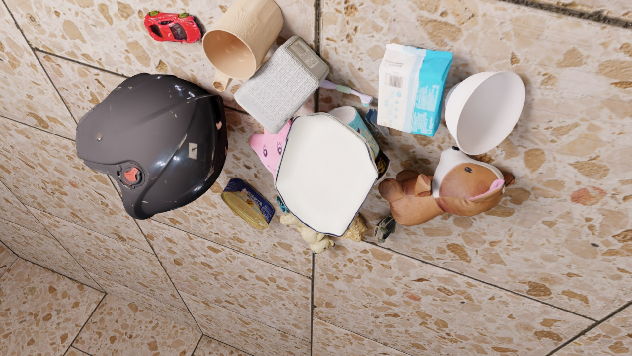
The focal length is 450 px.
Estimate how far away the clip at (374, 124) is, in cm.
75.5
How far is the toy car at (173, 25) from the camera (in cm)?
75.6
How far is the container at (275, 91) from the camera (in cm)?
69.4
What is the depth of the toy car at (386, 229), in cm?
97.3
